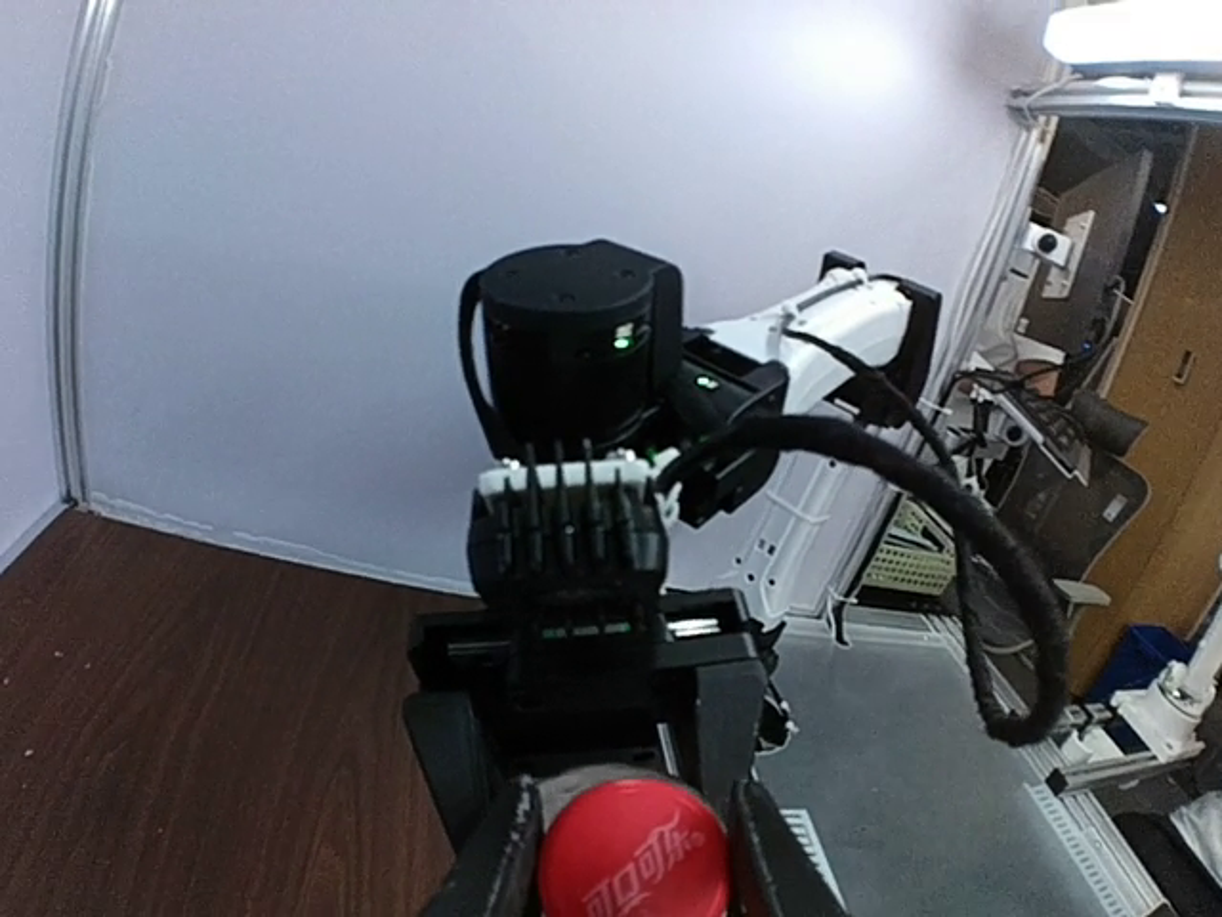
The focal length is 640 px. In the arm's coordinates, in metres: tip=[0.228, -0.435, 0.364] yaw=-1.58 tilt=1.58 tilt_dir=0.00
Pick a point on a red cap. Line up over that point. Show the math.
Red cap: at (634, 849)
Going straight down, the gripper lands at: (634, 811)
Gap right in the picture ~ -0.002 m
Gap up in the picture ~ -0.011 m
Picture right, in the arm's axes = (cos(yaw), sin(yaw)) = (cos(-1.58), sin(-1.58)) = (-0.009, -1.000)
Picture up, in the arm's axes = (-sin(yaw), cos(yaw)) = (1.000, -0.009)
Move = gap right * picture right + gap up * picture up = -0.002 * (-0.009, -1.000) + (-0.011) * (1.000, -0.009) = (-0.011, 0.002) m
Target = tip + move = (0.228, -0.435) + (-0.011, 0.002) = (0.217, -0.433) m
Length of the move = sqrt((-0.011)**2 + 0.002**2) = 0.011 m
Already lined up (within 0.02 m)? 0.011 < 0.02, so yes
